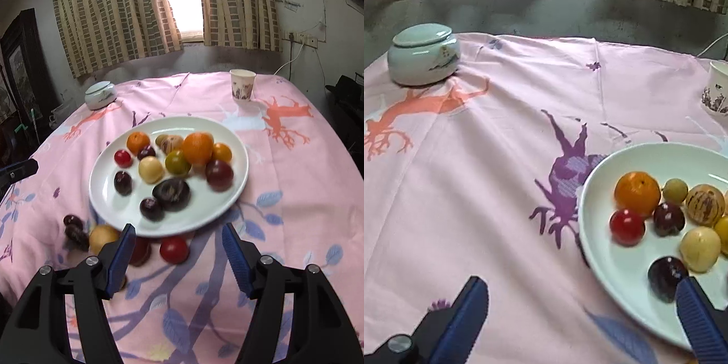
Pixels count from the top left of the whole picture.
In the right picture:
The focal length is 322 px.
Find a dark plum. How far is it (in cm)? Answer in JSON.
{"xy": [667, 277], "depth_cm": 23.4}
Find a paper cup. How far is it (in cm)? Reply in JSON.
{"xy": [724, 94], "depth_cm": 48.2}
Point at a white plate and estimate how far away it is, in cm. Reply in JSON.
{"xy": [623, 277], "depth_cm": 25.8}
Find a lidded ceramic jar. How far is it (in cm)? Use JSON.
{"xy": [423, 55], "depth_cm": 44.0}
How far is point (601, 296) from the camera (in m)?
0.249
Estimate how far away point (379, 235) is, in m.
0.258
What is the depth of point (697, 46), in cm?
112.3
